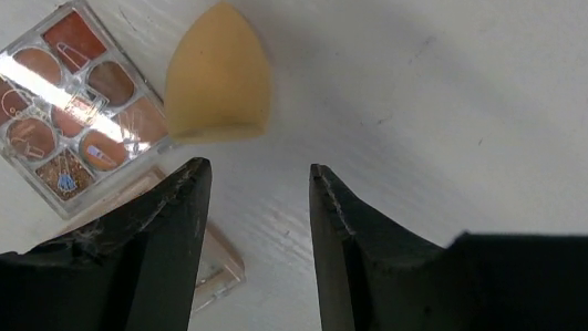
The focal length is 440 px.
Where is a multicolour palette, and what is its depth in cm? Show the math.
Pixel: (61, 102)
Edges: (12, 44), (122, 189)
Span in pixels = √((122 − 12)² + (189 − 44)²) = 182 px
Physical span ≈ 7.4 cm
Distance from the camera = focal length × physical span ÷ span in pixels = 440 × 7.4 ÷ 182 = 17.9 cm
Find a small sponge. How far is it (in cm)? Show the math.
Pixel: (216, 100)
Edges: (167, 73), (269, 73)
Span in pixels = 269 − 167 = 102 px
Physical span ≈ 3.7 cm
Distance from the camera = focal length × physical span ÷ span in pixels = 440 × 3.7 ÷ 102 = 16.0 cm
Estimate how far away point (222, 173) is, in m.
0.198
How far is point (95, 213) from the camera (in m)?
0.195
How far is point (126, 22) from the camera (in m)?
0.174
